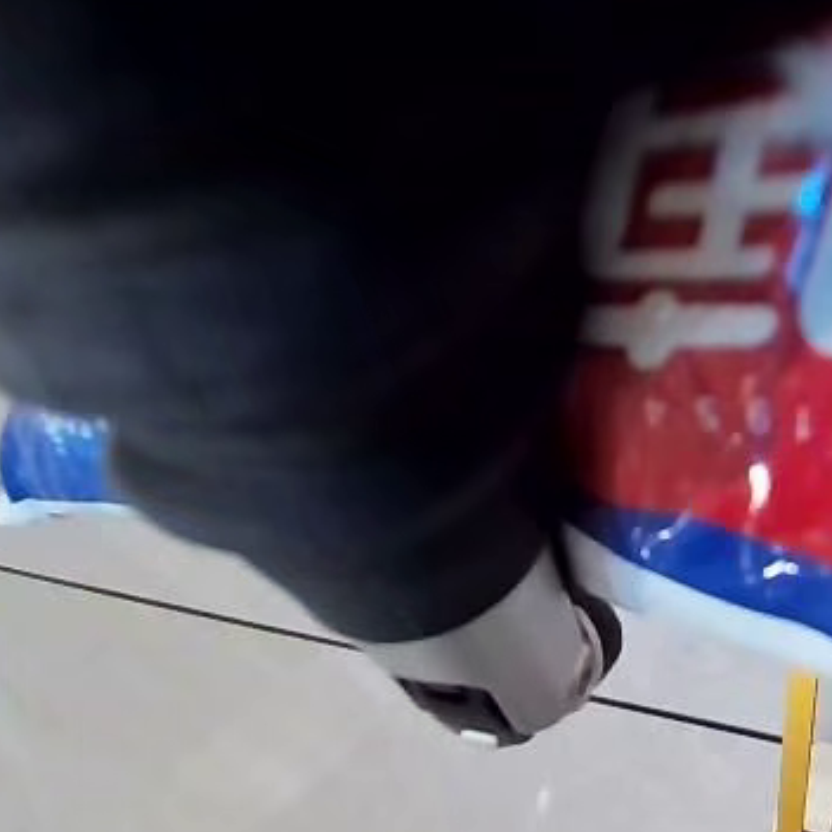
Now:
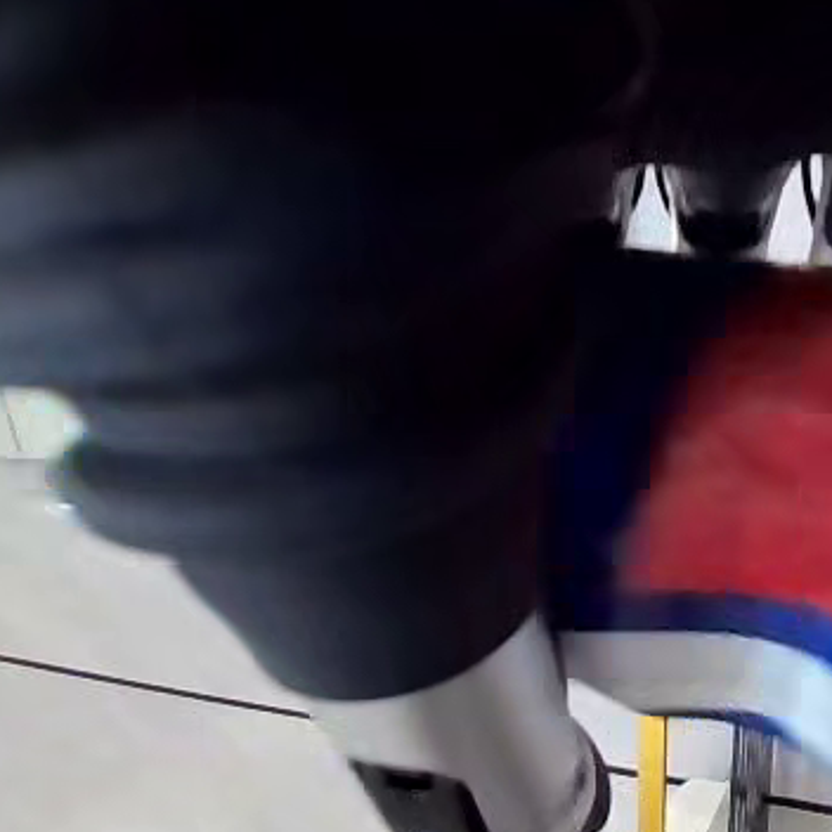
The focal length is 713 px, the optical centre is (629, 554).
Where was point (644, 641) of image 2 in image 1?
moved
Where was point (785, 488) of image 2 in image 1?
moved
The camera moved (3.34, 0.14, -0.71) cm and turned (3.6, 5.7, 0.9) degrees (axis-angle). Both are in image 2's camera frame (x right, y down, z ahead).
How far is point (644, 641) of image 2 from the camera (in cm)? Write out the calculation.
Match in image 1: it moved, so can't triangulate
Depth ≈ 8.5 cm
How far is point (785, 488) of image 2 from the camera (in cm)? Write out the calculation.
Match in image 1: it moved, so can't triangulate
Depth ≈ 7.5 cm
